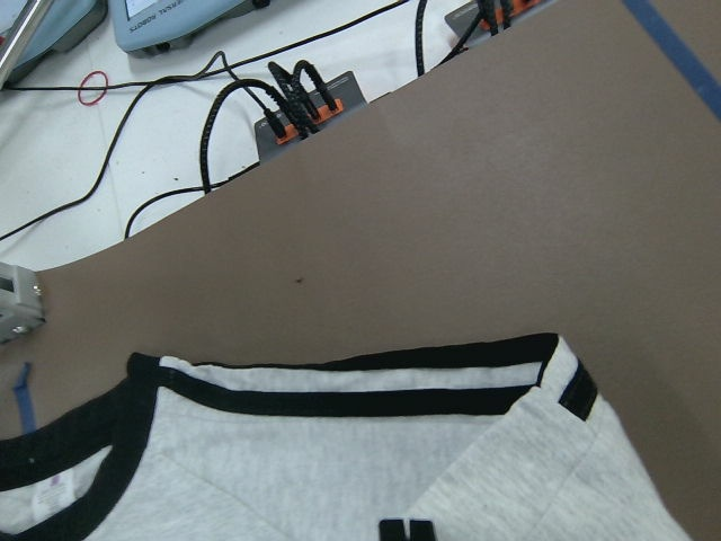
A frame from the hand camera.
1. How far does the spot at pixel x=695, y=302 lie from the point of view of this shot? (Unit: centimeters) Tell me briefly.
The distance from the camera to the spot at pixel x=695, y=302 is 21.3 centimeters.
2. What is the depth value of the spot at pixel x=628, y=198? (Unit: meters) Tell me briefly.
The camera is separated from the spot at pixel x=628, y=198 by 0.235 meters.
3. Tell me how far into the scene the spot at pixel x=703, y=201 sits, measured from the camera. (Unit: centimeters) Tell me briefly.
The depth of the spot at pixel x=703, y=201 is 22.4 centimeters.
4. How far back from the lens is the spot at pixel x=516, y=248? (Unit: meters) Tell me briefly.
In camera coordinates, the spot at pixel x=516, y=248 has a depth of 0.244 meters.
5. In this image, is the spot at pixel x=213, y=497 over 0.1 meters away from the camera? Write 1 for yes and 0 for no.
1
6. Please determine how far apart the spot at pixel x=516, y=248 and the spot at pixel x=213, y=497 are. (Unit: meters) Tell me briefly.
distance from the spot at pixel x=516, y=248 to the spot at pixel x=213, y=497 is roughly 0.187 meters
